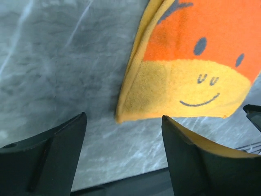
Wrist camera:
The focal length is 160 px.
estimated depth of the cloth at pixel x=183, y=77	19cm.
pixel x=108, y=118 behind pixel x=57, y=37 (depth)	6cm.
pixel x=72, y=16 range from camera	11cm.
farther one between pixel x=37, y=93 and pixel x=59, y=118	Pixel x=59, y=118.
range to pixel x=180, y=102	21cm.
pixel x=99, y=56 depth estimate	14cm.
